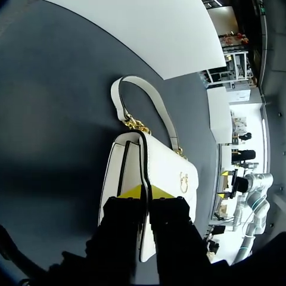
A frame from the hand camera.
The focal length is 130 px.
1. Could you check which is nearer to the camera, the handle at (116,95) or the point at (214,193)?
Going with the handle at (116,95).
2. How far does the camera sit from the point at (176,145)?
Maybe 26.4 centimetres.
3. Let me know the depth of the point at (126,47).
17.0 centimetres, roughly.
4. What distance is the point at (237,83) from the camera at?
Around 302.8 centimetres.
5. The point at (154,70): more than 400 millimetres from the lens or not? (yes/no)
No.
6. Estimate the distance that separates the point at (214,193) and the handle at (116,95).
120.1 centimetres
